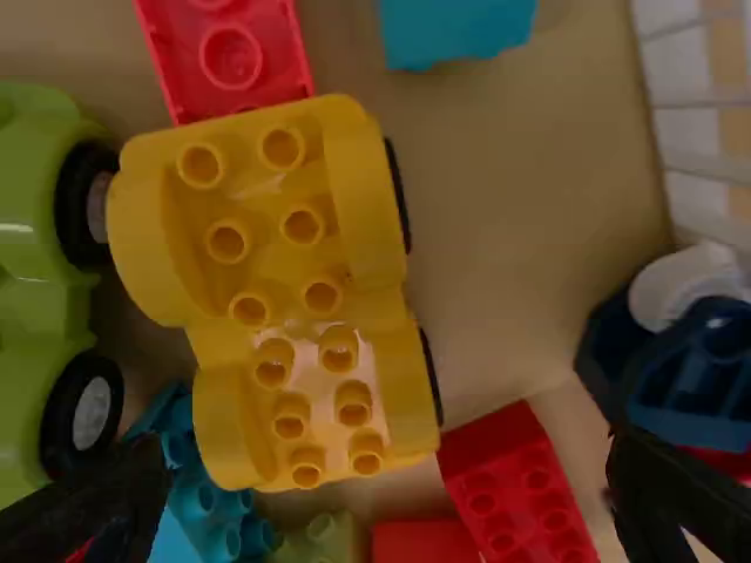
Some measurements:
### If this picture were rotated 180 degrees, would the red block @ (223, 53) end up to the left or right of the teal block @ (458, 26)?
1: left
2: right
2

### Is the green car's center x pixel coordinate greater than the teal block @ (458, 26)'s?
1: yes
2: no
2

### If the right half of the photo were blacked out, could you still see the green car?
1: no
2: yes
2

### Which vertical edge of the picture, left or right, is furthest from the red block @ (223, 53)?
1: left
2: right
2

